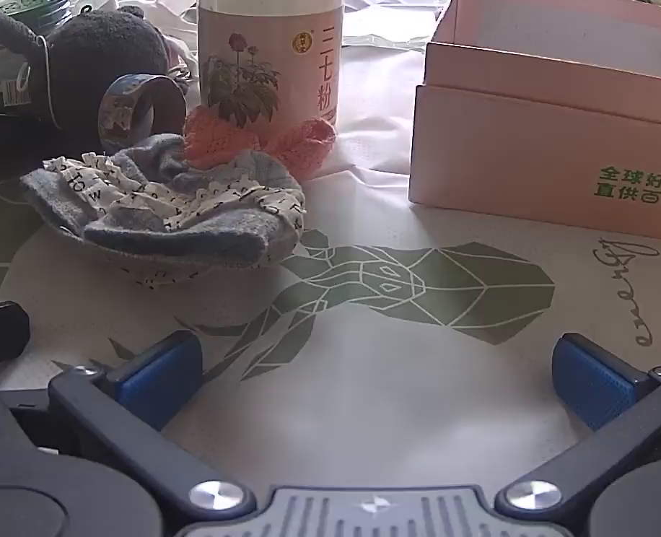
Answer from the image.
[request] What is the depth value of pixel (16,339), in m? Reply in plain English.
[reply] Pixel (16,339) is at a depth of 0.143 m.
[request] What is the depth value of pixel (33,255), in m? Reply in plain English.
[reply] Pixel (33,255) is at a depth of 0.194 m.
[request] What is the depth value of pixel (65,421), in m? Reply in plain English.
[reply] Pixel (65,421) is at a depth of 0.076 m.
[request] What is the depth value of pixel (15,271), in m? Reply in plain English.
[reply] Pixel (15,271) is at a depth of 0.187 m.
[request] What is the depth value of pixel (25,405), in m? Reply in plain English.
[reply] Pixel (25,405) is at a depth of 0.077 m.
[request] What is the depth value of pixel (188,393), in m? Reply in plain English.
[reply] Pixel (188,393) is at a depth of 0.130 m.
